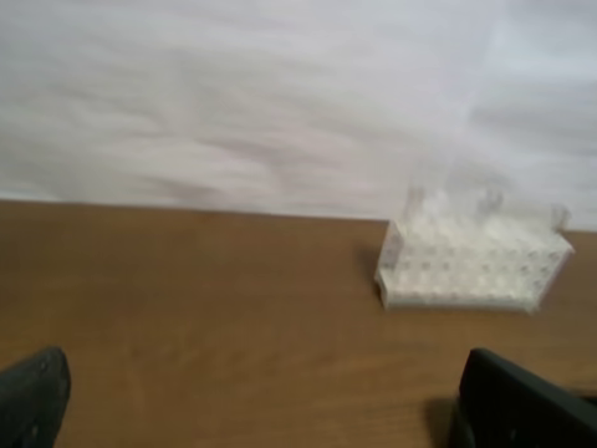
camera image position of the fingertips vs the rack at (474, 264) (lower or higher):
Lower.
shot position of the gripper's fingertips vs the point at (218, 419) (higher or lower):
Higher.
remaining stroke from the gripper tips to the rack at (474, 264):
30.2 cm.
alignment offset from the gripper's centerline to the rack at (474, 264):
21.8 cm right, 15.4 cm down.
